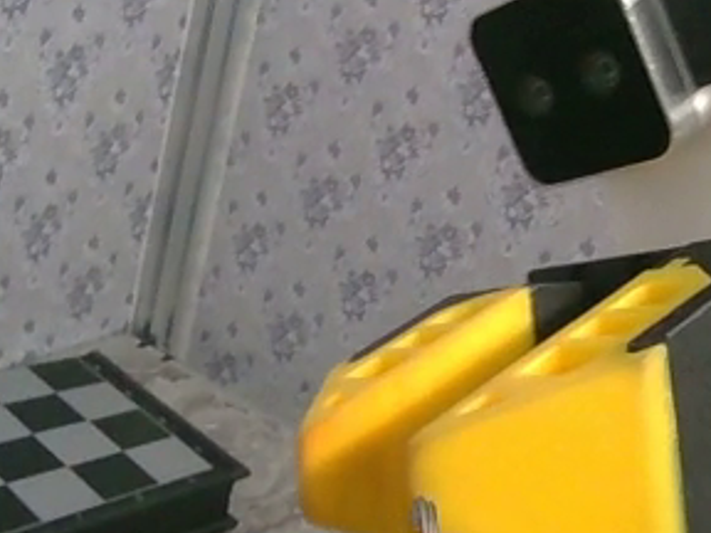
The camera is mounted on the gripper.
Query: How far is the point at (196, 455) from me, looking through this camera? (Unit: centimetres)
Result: 64.5
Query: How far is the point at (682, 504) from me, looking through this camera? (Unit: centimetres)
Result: 13.0
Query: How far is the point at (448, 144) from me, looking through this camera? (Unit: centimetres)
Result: 76.9
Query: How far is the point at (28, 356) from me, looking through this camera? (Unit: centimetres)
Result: 82.8
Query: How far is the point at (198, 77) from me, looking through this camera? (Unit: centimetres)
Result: 85.3
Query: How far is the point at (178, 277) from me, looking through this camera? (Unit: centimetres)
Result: 91.5
